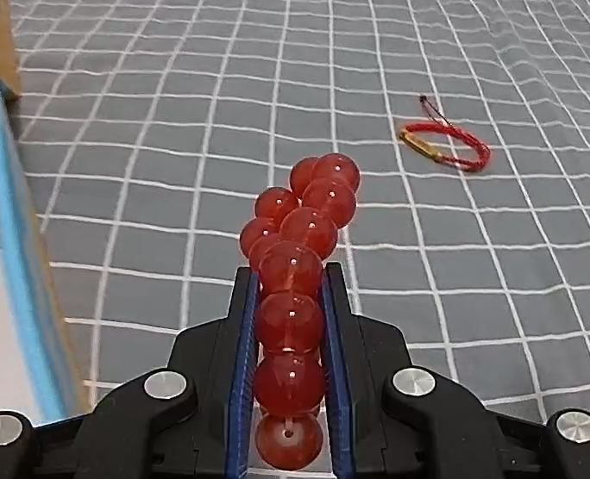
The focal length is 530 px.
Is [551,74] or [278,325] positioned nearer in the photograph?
[278,325]

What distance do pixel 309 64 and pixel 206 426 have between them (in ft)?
1.502

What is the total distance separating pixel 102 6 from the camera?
1.760 feet

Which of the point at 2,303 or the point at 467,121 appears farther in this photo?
the point at 467,121

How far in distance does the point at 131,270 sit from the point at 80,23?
1.142 ft

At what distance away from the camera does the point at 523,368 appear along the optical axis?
29.1 centimetres

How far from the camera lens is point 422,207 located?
37.3cm

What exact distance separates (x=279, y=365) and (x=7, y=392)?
0.223m

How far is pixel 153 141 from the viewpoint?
390 mm

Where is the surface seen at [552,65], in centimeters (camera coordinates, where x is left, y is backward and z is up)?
(-30.9, -55.4, 19.7)

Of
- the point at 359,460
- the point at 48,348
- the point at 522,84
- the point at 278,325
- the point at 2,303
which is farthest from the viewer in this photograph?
the point at 522,84

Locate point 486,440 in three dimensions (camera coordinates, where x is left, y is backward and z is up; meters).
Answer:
(-0.026, -0.067, -0.029)

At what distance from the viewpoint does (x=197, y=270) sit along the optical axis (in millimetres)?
317

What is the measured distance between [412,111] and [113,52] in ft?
0.963

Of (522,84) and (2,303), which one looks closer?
(2,303)

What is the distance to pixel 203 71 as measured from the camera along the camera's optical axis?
0.461m

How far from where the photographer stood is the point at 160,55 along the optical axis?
475mm

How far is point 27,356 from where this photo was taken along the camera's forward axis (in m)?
0.153

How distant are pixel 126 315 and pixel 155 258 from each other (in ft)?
0.143

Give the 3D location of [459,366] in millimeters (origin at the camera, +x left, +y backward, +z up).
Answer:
(-94, -291, -75)

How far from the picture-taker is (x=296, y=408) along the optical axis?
99mm

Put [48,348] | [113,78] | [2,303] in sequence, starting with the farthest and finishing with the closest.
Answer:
[113,78] → [2,303] → [48,348]

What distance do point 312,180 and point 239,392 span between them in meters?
0.076
